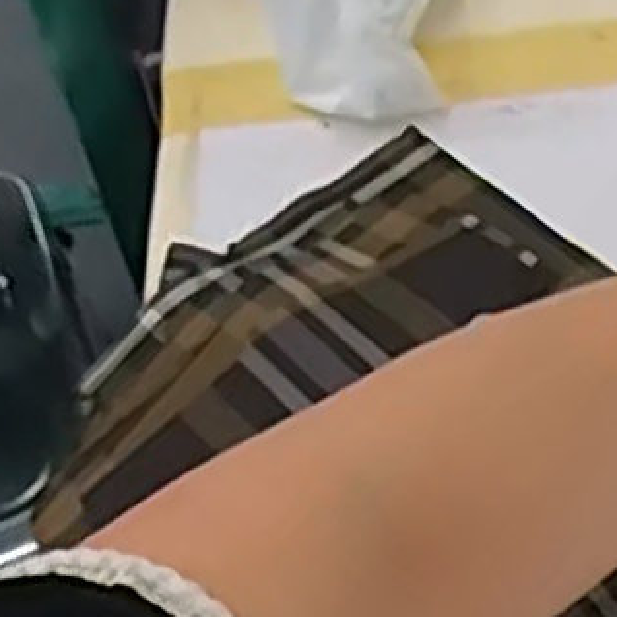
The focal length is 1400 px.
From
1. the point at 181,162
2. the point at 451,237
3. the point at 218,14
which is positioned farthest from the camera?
the point at 218,14

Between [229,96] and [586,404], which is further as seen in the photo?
[229,96]

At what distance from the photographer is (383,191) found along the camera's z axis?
1.739 ft

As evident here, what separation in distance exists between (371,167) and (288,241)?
4.9cm

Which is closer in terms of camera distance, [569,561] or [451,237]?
[569,561]

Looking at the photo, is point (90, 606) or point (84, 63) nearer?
point (90, 606)

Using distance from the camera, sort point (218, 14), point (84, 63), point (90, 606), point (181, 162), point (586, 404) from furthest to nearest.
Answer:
1. point (84, 63)
2. point (218, 14)
3. point (181, 162)
4. point (586, 404)
5. point (90, 606)

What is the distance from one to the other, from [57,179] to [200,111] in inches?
34.94

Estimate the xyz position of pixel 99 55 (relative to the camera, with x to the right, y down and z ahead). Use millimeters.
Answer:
(-119, -146, 820)

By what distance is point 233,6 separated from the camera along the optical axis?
2.206 ft

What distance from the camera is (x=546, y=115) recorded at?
53.3 centimetres

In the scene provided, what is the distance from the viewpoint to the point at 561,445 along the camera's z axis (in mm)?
318

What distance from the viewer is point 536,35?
566 millimetres

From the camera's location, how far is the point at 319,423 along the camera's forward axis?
0.318 meters

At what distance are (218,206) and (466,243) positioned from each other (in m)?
0.105

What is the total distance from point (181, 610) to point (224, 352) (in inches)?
8.62

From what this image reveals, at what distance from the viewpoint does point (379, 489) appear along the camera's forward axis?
0.304 m

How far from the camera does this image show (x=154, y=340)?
0.492 m

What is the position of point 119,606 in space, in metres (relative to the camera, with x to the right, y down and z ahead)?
(-0.033, 0.053, 0.258)

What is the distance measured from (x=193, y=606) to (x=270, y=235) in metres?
0.272

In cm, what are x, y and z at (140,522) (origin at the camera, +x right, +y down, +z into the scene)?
(-3.4, 4.4, 29.8)

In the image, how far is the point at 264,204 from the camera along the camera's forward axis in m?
0.542

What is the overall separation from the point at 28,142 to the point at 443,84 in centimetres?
90.2
